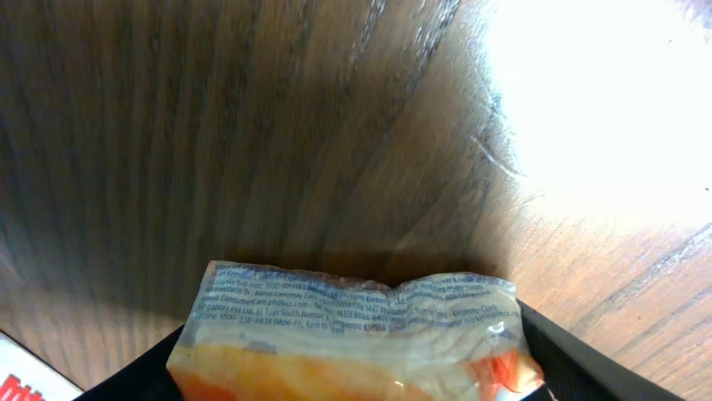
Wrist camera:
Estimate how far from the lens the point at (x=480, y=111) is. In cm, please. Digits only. 6.3
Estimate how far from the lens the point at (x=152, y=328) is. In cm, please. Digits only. 9.9
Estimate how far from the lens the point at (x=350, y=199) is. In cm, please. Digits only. 7.4
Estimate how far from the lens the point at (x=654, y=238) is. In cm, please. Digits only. 8.1
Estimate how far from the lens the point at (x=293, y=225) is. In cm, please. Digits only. 7.8
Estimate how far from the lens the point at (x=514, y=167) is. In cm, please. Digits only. 7.0
